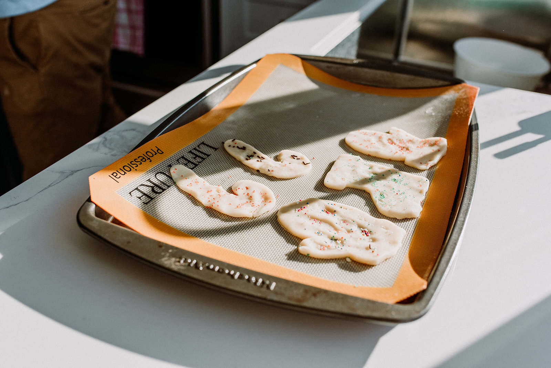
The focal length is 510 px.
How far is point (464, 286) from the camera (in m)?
0.48
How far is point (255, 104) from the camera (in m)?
0.74
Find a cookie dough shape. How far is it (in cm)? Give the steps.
Position in the image: (340, 231)
Opposite edges: (277, 215), (399, 245)
Span in pixels = √((399 - 277)² + (245 - 215)²) = 126 px
True span ≈ 13.2 cm
Depth = focal length · true span / span in pixels = 510 · 13.2 / 126 = 53.4 cm
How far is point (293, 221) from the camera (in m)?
0.54
